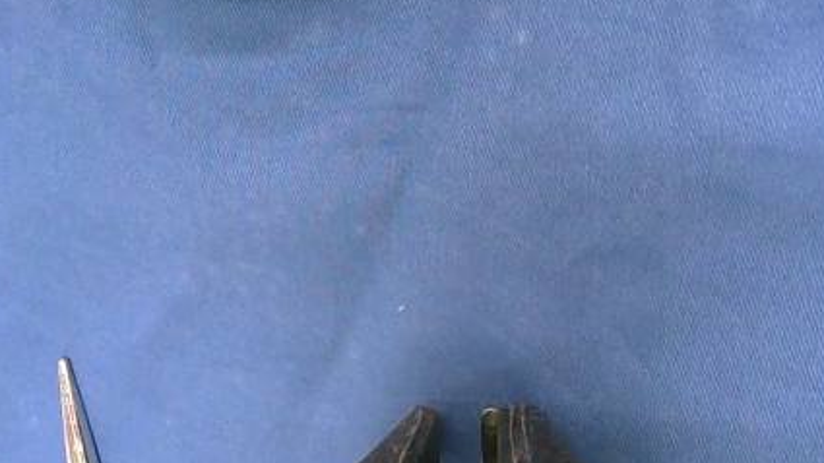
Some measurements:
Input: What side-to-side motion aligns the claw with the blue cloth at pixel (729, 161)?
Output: right 4.6 cm
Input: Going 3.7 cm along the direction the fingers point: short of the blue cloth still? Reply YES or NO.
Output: NO
